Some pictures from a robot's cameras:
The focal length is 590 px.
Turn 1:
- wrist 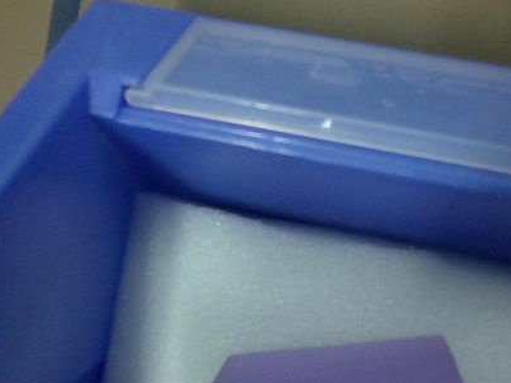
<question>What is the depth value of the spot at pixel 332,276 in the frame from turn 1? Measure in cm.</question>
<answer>about 18.5 cm</answer>
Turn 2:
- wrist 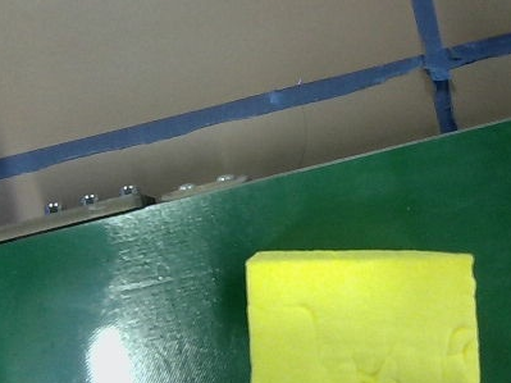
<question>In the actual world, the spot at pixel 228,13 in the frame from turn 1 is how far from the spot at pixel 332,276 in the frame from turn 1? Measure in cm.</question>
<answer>about 9.8 cm</answer>
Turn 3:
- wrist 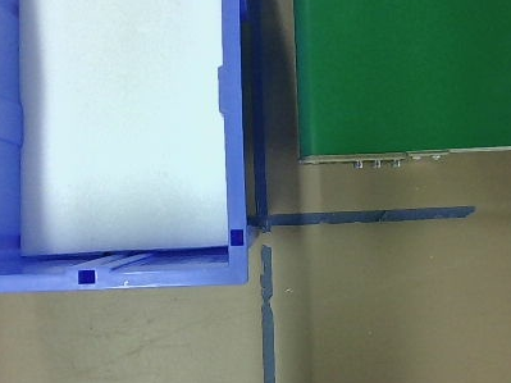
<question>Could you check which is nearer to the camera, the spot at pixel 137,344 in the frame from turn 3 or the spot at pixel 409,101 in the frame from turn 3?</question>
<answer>the spot at pixel 409,101 in the frame from turn 3</answer>
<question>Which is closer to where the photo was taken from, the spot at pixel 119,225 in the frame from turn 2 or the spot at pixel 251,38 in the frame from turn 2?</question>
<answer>the spot at pixel 119,225 in the frame from turn 2</answer>
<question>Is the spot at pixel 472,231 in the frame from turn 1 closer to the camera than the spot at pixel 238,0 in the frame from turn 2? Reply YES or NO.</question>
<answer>YES</answer>
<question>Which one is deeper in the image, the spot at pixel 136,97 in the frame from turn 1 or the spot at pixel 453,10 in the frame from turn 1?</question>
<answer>the spot at pixel 453,10 in the frame from turn 1</answer>
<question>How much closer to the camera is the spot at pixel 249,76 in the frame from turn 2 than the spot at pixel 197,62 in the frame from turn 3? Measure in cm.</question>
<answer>17.4 cm</answer>
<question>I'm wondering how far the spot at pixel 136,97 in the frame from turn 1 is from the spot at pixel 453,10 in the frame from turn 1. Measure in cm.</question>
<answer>about 11.0 cm</answer>
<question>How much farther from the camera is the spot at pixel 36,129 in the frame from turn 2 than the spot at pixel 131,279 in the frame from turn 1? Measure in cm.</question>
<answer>14.6 cm</answer>
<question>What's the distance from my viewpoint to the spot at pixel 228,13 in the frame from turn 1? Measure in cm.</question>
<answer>about 21.0 cm</answer>
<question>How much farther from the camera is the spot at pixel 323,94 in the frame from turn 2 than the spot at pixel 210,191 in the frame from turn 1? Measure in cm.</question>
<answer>13.8 cm</answer>
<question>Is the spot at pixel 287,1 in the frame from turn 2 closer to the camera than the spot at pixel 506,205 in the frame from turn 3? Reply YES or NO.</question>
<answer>YES</answer>
